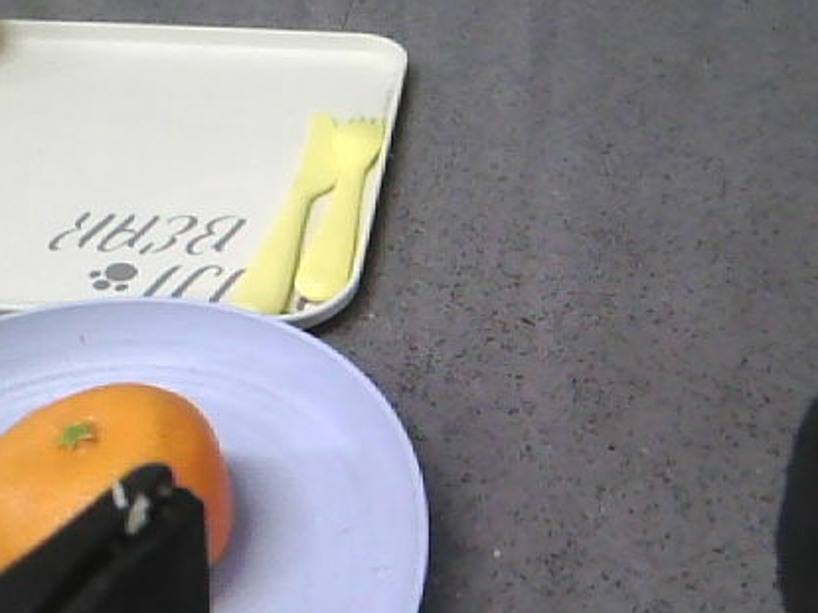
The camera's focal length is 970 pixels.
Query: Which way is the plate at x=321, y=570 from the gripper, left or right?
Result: left
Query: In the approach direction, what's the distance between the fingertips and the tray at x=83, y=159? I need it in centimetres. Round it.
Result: about 38 cm
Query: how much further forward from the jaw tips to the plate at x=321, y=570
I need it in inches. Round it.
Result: about 6 in
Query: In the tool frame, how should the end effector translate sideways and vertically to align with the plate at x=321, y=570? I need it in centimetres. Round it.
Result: left 5 cm and down 13 cm
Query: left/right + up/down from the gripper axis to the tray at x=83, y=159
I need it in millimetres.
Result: left 200 mm and down 56 mm
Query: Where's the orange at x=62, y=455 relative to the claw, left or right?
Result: left
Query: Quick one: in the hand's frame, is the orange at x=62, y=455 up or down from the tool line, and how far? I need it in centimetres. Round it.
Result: down 8 cm
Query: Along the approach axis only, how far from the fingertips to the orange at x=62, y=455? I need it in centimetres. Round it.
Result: about 14 cm
